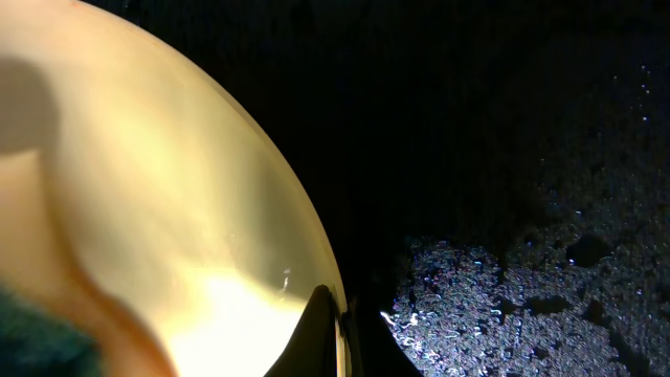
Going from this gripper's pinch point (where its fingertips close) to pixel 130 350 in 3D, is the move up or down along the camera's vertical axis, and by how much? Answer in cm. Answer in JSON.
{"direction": "down", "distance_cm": 2.3}

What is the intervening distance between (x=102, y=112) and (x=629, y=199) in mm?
151

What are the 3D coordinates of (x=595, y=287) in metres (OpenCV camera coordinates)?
(0.073, 0.028, 0.093)

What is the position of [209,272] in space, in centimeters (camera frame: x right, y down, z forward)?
(-3.9, 2.7, 10.8)

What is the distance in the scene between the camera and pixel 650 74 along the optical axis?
8.1 cm

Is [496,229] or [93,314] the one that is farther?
[93,314]

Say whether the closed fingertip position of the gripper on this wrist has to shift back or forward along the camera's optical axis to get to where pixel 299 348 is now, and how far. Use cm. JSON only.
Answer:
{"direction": "back", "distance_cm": 3.3}

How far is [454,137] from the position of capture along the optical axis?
90mm

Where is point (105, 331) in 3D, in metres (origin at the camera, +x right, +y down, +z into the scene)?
(-0.081, 0.052, 0.121)

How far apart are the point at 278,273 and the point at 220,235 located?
0.022 m

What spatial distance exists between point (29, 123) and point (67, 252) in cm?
4.5

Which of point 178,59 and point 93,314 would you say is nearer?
point 178,59

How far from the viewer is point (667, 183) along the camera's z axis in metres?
0.085

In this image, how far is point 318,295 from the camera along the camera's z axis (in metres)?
0.084

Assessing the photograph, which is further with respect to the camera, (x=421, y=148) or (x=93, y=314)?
(x=93, y=314)

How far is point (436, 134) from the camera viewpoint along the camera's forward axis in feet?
0.298

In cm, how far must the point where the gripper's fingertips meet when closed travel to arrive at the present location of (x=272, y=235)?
2.8

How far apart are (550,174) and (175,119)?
0.105m

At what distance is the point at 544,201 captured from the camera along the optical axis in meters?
0.090

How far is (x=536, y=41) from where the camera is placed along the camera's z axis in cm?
8.3

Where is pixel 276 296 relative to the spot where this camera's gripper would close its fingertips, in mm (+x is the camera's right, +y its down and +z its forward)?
(-17, -1, 9)

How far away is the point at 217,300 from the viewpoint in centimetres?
10.9

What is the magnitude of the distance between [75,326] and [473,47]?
0.158m

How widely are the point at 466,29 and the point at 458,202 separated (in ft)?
0.146

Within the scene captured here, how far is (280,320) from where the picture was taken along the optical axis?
10.6 centimetres
